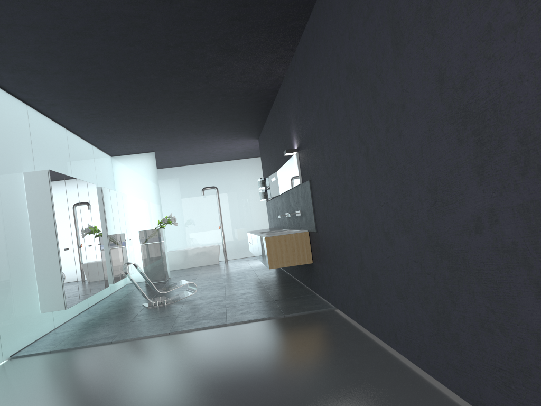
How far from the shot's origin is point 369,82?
4060 mm

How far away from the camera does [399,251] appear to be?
3856 millimetres

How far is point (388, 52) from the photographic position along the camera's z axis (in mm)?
3554

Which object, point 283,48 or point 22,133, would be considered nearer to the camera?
point 283,48

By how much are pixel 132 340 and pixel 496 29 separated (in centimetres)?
561

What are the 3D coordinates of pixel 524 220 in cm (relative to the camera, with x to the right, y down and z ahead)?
(120, 4, 221)

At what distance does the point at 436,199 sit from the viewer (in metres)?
3.09

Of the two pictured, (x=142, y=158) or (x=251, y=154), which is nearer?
(x=142, y=158)

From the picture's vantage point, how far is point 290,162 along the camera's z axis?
857 cm

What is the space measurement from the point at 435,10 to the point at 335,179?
9.69ft

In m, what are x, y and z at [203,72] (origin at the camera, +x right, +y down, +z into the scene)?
(-1.07, -2.23, 7.43)

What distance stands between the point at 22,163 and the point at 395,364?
20.8 ft

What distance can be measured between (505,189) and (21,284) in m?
6.62

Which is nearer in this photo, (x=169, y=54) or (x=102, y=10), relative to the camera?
(x=102, y=10)

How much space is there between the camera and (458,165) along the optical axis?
2746 mm

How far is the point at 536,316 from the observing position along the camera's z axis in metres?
2.22

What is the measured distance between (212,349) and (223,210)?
1280 centimetres

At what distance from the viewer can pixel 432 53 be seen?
2.88m

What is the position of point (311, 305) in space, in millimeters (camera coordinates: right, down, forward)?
(612, 1367, 6918)

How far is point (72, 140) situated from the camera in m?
10.1

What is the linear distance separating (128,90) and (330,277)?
4.54 m

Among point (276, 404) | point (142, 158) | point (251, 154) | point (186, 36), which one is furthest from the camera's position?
point (251, 154)

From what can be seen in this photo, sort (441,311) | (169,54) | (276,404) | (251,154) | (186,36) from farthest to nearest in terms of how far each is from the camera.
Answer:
(251,154)
(169,54)
(186,36)
(276,404)
(441,311)
